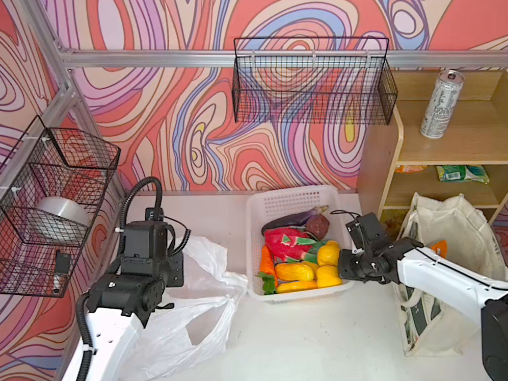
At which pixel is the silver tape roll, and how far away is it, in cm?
(67, 207), 74.9 cm
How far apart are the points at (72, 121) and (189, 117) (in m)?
0.307
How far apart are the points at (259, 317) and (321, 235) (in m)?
0.283
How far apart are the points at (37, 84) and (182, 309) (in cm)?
62.9
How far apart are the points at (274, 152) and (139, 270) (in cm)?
70.6
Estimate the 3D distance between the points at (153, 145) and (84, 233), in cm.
48.0
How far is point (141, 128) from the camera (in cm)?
109.4
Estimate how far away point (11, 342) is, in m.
0.768
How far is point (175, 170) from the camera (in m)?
1.209
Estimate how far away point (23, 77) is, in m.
0.814
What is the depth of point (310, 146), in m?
1.164
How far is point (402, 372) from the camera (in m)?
0.870
